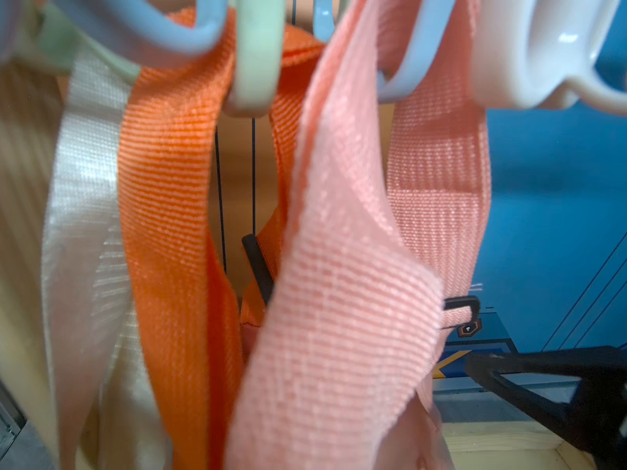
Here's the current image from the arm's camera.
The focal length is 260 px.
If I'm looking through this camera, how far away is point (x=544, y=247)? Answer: I'd estimate 42.6 cm.
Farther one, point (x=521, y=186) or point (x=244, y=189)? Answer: Point (x=521, y=186) is further away.
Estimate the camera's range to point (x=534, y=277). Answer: Close to 45.4 cm.
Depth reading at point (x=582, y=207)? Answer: It's 40.0 cm away.
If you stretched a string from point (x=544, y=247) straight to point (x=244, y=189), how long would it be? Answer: 44.6 cm
